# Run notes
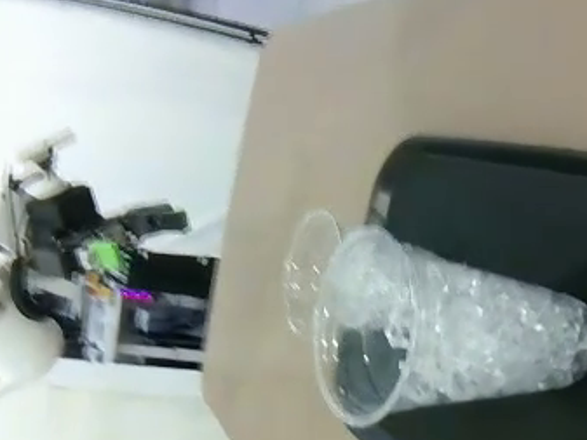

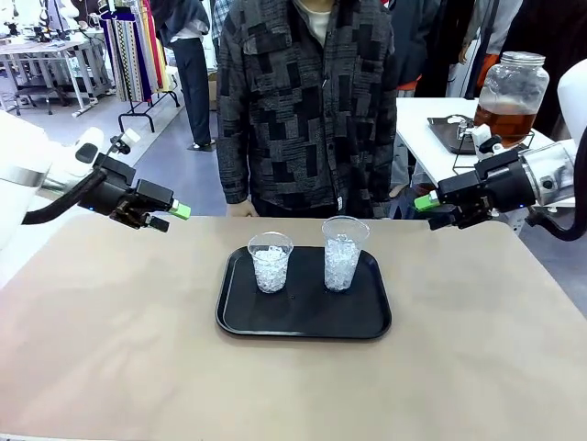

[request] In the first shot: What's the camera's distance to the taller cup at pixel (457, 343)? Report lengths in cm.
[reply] 28
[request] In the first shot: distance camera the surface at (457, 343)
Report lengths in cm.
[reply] 28
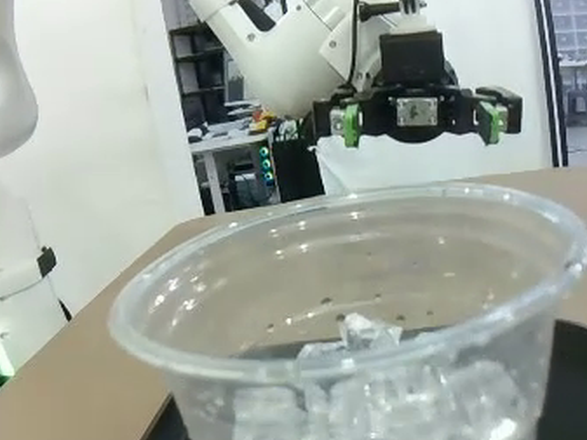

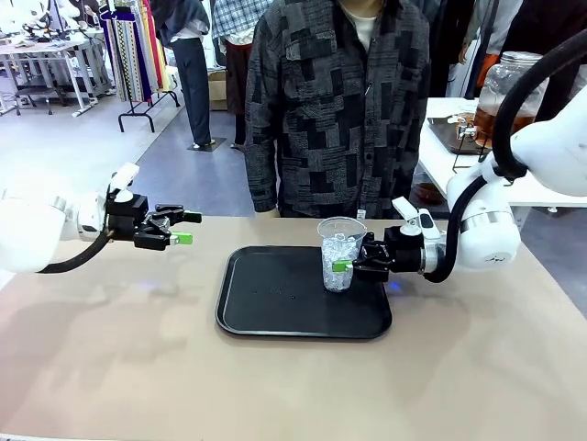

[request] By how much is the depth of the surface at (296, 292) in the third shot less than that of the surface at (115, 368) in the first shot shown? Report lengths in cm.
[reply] 170
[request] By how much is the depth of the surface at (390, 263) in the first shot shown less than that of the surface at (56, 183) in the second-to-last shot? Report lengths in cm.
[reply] 143
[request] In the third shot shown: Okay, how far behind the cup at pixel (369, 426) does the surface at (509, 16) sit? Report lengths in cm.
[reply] 196
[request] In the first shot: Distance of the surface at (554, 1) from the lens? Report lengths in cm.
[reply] 41
